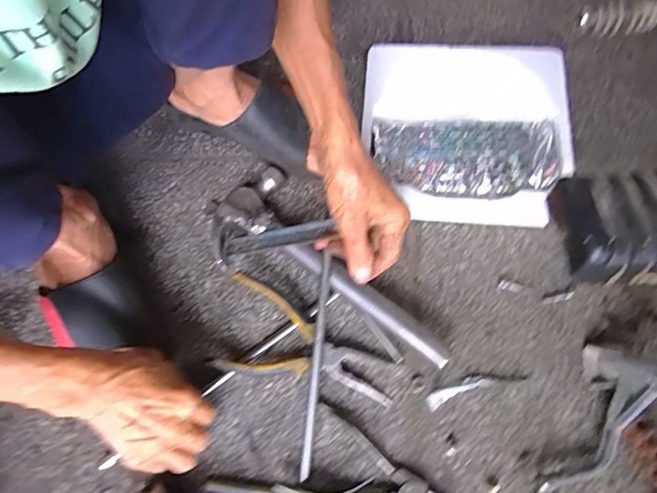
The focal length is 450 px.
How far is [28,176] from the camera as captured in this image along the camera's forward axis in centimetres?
27.4

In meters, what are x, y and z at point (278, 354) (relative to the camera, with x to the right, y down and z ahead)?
(-0.052, 0.111, 0.464)

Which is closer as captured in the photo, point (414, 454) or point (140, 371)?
point (140, 371)

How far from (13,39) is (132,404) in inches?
10.87

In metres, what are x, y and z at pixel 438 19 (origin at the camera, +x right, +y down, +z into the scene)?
(0.148, -0.305, 0.602)

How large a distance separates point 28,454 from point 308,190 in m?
0.39

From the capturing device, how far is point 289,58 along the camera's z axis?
374mm

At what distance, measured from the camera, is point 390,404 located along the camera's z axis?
0.44m

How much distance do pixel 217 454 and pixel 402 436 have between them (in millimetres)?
179

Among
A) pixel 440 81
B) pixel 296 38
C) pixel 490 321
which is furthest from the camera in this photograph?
pixel 440 81

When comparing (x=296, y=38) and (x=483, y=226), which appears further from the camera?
(x=483, y=226)

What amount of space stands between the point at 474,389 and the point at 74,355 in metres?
0.36

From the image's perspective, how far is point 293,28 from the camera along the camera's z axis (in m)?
0.36

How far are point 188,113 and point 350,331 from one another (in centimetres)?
30.9

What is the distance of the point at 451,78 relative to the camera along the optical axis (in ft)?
1.69

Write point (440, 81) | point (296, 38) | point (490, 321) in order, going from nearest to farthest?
point (296, 38) < point (490, 321) < point (440, 81)

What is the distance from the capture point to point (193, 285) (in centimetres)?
49.5

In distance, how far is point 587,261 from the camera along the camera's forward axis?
168 mm

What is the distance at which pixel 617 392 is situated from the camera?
40.5cm

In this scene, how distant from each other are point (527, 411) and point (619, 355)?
0.10 meters

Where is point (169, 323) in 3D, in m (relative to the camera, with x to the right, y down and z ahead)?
(-0.168, 0.081, 0.473)

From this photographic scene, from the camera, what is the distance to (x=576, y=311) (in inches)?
18.32

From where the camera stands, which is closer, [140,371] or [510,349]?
[140,371]
